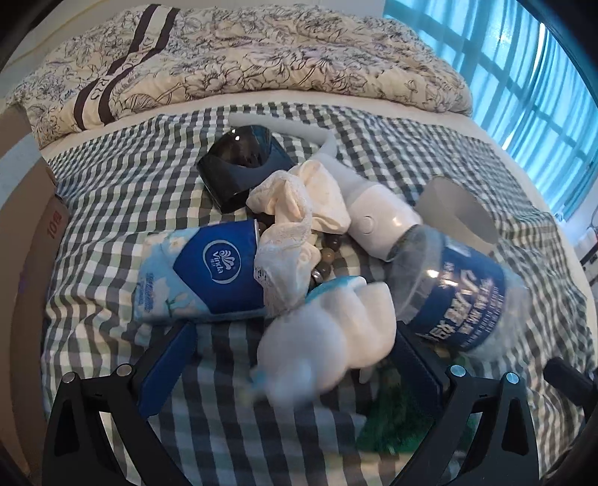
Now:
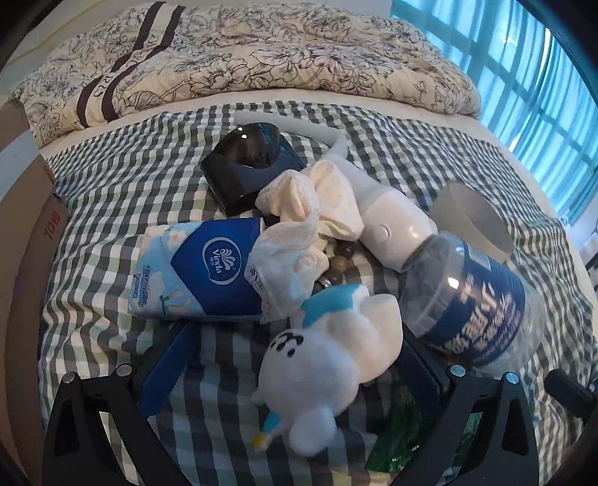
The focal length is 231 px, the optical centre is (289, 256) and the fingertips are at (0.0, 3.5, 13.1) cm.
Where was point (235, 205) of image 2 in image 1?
[229, 203]
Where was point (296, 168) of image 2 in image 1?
[286, 168]
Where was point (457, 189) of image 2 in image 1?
[442, 184]
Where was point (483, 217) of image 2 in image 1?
[468, 211]
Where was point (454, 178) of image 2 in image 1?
[442, 174]
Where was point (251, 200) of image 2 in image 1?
[243, 199]
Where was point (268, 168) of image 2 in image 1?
[259, 167]
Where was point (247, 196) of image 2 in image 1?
[240, 194]
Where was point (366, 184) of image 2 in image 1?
[352, 180]
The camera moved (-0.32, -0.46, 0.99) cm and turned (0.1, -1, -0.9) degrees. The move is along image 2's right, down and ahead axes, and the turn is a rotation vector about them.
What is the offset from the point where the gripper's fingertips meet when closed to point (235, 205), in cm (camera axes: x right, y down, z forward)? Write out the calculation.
Match in image 1: (229, 203)
Lens distortion: small
With the camera's turn undone = (229, 203) rotated by (-0.1, 1, 0.9) degrees = (234, 203)
Parallax in y = 203 - 205 = -2 px, too small to triangulate
Depth by eye ≈ 14.6 cm
Right of the camera ≈ -3.6 cm
Down from the camera ≈ -3.3 cm
Offset = (right, down, depth) - fingertips = (-3.6, -3.3, 14.6) - (0.0, 3.5, 13.1) = (-3.6, -6.8, 1.5) cm
Between the fingers? no
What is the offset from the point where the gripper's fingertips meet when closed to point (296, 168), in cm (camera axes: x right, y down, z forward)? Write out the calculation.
Match in image 1: (286, 168)
Lens distortion: small
With the camera's turn undone = (286, 168) rotated by (-0.1, 1, 0.9) degrees = (291, 168)
Parallax in x = 291 - 296 = -5 px, too small to triangulate
Depth by eye ≈ 16.0 cm
Right of the camera ≈ 0.5 cm
Down from the camera ≈ -6.4 cm
Offset = (right, down, depth) - fingertips = (0.5, -6.4, 16.0) - (0.0, 3.5, 13.1) = (0.5, -9.9, 2.9) cm
Between the fingers? no
